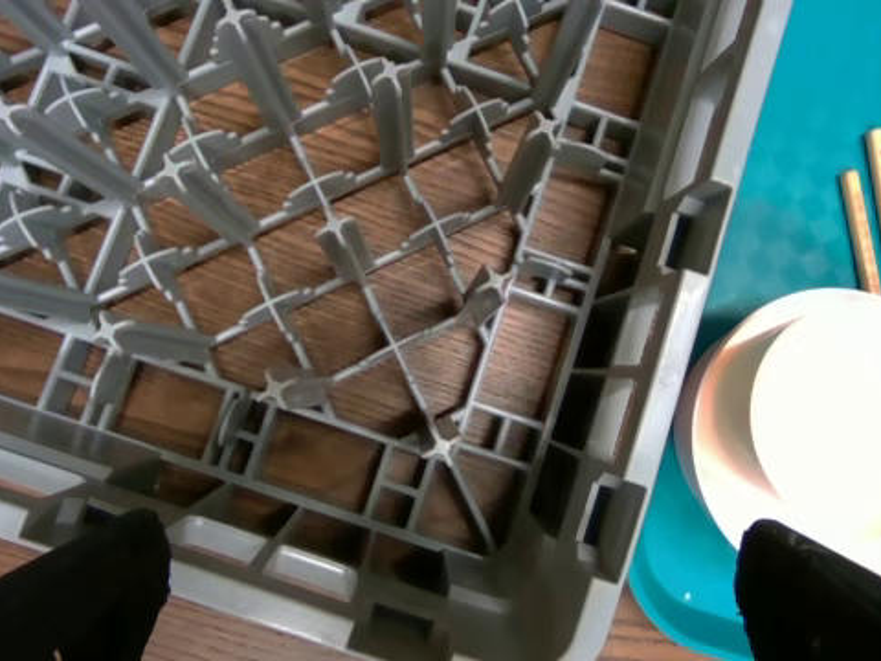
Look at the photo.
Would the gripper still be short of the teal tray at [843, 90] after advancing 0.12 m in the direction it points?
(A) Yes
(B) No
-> A
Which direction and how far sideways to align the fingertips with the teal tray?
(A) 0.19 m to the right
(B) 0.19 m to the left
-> A
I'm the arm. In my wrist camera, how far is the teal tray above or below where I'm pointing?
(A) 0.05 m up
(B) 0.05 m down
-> A
